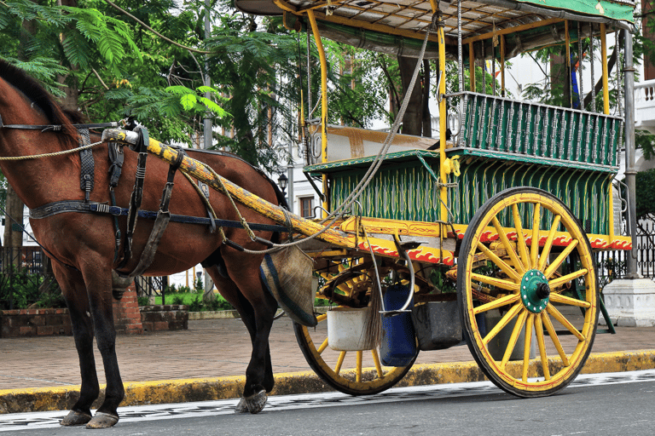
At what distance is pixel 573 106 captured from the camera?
7773 mm

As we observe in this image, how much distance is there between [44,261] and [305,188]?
18.9 meters

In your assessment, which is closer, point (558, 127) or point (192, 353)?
point (558, 127)

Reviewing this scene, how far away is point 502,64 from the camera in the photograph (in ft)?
27.8

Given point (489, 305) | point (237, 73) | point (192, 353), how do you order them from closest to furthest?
point (489, 305) < point (192, 353) < point (237, 73)

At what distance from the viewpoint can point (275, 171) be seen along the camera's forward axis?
605 inches

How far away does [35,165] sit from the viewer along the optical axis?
5.00 meters

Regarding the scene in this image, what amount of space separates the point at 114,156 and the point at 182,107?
5454 mm

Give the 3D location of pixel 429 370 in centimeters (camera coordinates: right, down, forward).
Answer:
(90, 134, 771)

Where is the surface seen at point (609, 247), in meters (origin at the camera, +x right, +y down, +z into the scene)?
(2.40, 0.25, 7.46)

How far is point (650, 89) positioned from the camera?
22375 millimetres

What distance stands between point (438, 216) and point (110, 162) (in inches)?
101

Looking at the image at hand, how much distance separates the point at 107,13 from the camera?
40.1 feet

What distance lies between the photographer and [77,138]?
204 inches

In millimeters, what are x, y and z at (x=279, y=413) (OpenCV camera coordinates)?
(-317, 1289, 5777)

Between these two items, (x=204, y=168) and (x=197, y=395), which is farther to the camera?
(x=197, y=395)

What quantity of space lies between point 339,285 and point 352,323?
703 millimetres

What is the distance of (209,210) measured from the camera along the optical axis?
573 centimetres

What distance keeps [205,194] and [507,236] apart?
232cm

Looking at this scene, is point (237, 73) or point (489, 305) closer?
point (489, 305)

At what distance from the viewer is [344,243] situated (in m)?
6.00

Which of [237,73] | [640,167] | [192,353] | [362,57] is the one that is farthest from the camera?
[640,167]

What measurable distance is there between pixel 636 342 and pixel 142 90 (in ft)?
22.6
